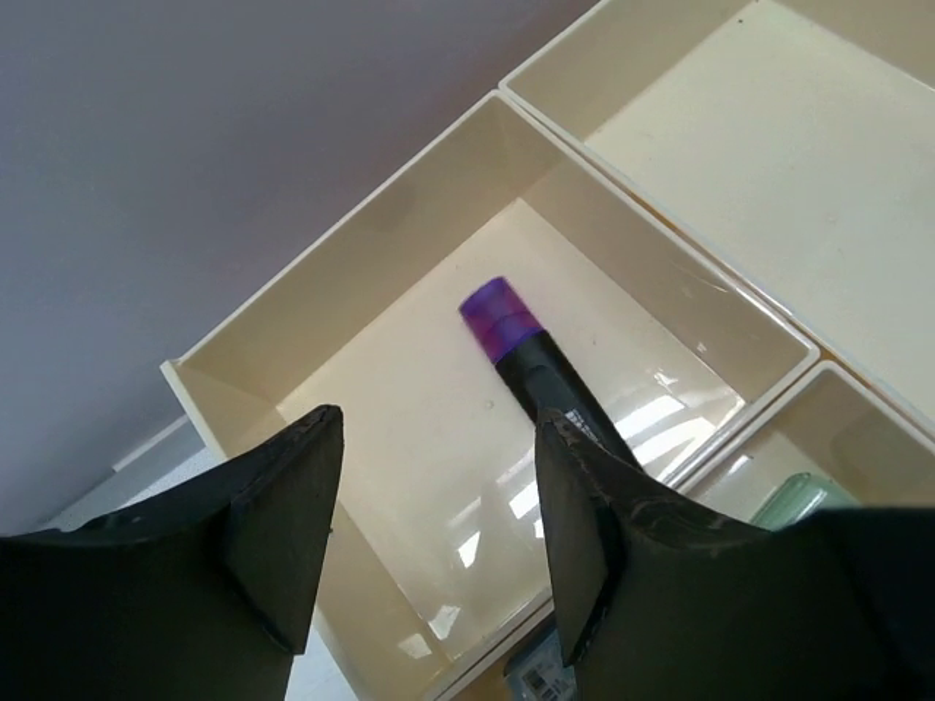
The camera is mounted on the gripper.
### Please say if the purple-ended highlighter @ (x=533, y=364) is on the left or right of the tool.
Right.

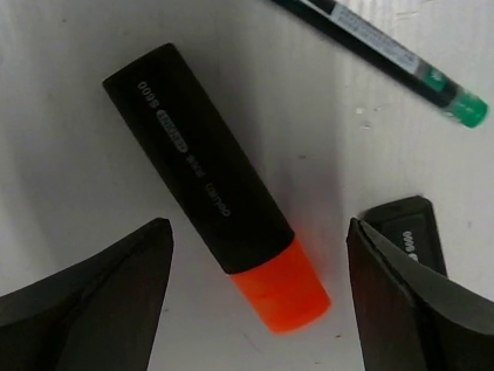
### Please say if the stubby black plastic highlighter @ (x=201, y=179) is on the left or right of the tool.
Left.

